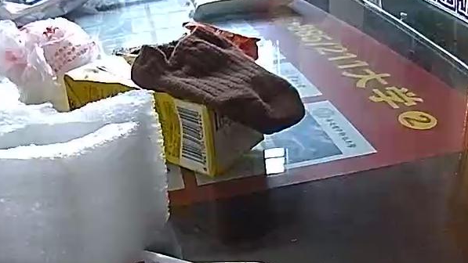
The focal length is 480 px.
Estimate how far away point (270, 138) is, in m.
0.264
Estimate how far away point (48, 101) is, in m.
0.314
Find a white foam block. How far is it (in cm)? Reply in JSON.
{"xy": [27, 193], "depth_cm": 13.3}
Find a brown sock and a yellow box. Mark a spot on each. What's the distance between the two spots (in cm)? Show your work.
Brown sock: at (216, 74), depth ≈ 23.2 cm
Yellow box: at (190, 122), depth ≈ 22.8 cm
Offset across the image ≈ 2.7 cm
Depth offset = 23.2 - 22.8 = 0.4 cm
Total distance = √(offset across the image² + depth offset²) = √(2.7² + 0.4²) = 2.7 cm
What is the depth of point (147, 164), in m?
0.168
